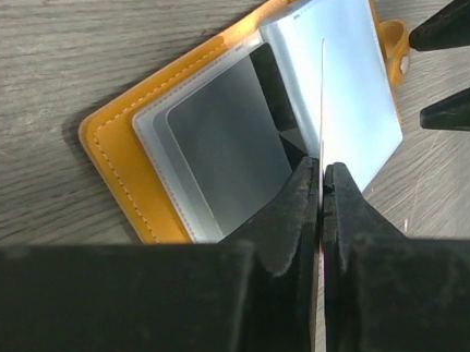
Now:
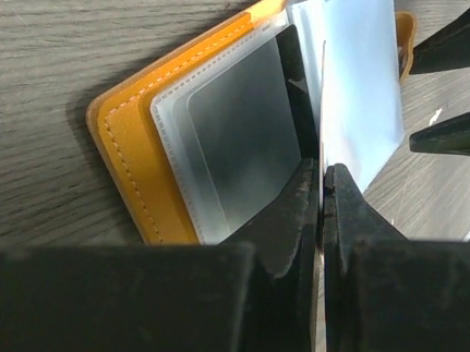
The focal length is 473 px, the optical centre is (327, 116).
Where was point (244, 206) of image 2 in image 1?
[233, 206]
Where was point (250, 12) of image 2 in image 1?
[223, 35]
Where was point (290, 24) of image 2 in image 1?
[264, 42]
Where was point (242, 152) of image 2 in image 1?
[226, 158]
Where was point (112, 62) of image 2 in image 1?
[100, 88]
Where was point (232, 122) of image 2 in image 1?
[213, 132]
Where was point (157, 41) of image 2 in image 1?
[139, 68]
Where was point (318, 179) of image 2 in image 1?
on the gripper
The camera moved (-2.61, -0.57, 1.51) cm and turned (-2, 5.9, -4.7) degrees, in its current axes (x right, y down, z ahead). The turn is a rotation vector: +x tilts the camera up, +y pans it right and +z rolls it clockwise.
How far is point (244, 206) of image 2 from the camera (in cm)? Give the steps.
Match in image 1: (233, 206)
Lens distortion: small
Corrected for the turn = (233, 206) rotated by (2, -5.9, 4.7) degrees = (175, 181)
Parallax in x = 175 - 244 = -69 px
Pixels from centre = 175 - 327 = -152 px
Depth = (focal length · move right - pixels from centre · move ahead) / parallax = (473 · (-2.61) - (-152) · 1.51) / (-69) = (-1234.53 - (-229.52)) / (-69) = -1005.01 / (-69) = 14.6 cm
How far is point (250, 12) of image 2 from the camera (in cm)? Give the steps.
Match in image 1: (223, 35)
Lens distortion: small
Corrected for the turn = (223, 35) rotated by (2, -5.9, 4.7) degrees = (178, 5)
Parallax in x = 178 - 250 = -72 px
Pixels from centre = 178 - 327 = -149 px
Depth = (focal length · move right - pixels from centre · move ahead) / parallax = (473 · (-2.61) - (-149) · 1.51) / (-72) = (-1234.53 - (-224.99)) / (-72) = -1009.54 / (-72) = 14.0 cm
